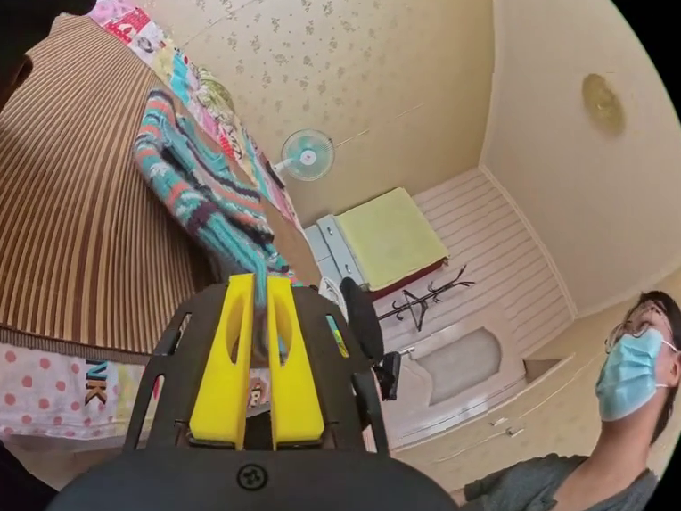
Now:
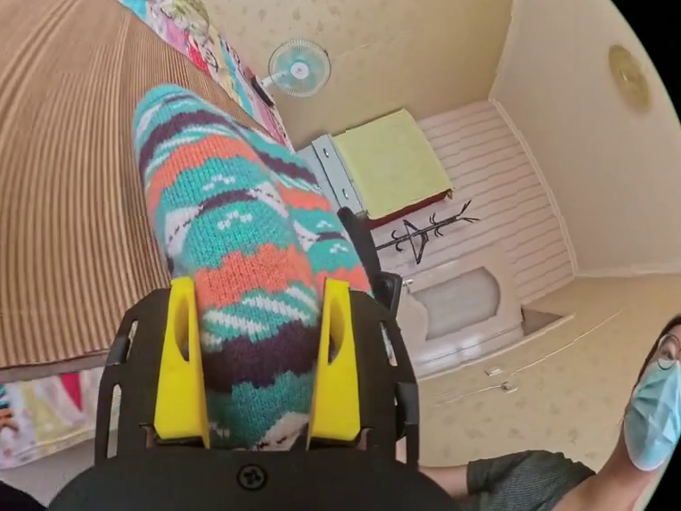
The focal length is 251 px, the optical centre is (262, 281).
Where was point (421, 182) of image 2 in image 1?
[418, 253]
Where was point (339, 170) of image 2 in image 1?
[342, 247]
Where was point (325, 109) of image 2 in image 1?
[329, 190]
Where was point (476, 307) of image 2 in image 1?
[479, 367]
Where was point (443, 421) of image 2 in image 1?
[449, 472]
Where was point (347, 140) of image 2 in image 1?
[349, 219]
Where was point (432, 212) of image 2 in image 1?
[430, 280]
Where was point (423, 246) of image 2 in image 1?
[423, 313]
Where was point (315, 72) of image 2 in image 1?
[321, 158]
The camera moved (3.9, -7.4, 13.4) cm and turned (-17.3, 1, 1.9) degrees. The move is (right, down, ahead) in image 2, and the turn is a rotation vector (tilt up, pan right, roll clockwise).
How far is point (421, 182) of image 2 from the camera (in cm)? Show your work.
In image 1: (418, 253)
Lens distortion: too large to triangulate
Depth ≈ 221.7 cm
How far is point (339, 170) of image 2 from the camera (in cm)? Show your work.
In image 1: (342, 247)
Lens distortion: too large to triangulate
Depth ≈ 247.7 cm
